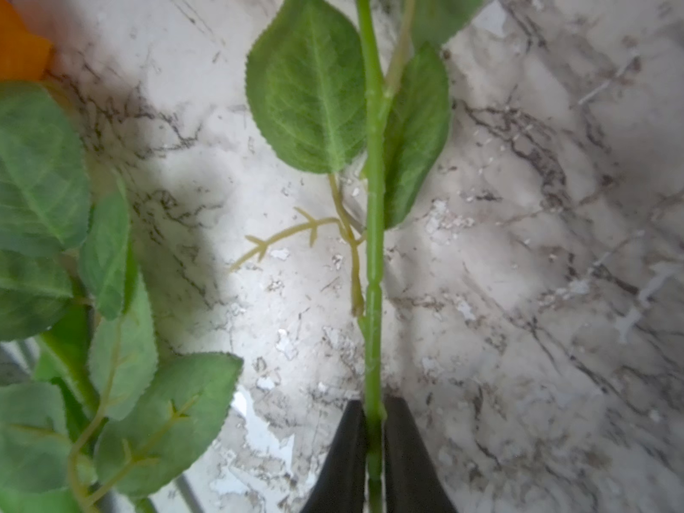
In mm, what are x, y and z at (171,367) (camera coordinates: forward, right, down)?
(111, -61, 37)

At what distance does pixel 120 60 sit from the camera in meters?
0.113

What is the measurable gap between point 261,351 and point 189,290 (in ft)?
0.112

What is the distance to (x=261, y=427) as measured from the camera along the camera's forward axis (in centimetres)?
10.9

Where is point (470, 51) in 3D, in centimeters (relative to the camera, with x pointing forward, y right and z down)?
(8.8, 4.1, -6.2)

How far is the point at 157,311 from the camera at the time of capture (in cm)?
11.4

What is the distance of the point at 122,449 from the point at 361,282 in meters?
0.095

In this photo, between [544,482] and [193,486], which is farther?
[193,486]

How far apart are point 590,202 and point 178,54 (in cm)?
14.7

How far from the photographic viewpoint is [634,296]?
0.268 ft

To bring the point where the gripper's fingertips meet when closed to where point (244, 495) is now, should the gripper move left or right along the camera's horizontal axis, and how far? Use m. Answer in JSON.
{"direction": "left", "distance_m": 0.045}

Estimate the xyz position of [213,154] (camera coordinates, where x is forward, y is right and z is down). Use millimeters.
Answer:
(107, -45, -34)

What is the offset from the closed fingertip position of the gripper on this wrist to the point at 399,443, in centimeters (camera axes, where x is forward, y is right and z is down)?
(-2.2, 0.5, -0.5)

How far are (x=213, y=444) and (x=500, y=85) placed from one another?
15.5 centimetres

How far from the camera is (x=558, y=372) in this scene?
0.087 metres

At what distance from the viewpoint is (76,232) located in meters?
0.102

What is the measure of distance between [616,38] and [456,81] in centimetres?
4.9

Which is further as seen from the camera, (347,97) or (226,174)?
(226,174)

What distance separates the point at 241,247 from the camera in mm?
107

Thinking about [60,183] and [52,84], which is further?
[52,84]

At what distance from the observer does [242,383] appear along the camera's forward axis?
0.109 meters

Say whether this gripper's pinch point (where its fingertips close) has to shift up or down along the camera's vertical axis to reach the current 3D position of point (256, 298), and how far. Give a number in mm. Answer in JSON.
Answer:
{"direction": "up", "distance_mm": 36}

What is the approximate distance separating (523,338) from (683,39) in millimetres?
96

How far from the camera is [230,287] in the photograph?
10.8cm

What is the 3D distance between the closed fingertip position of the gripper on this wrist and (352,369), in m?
0.016
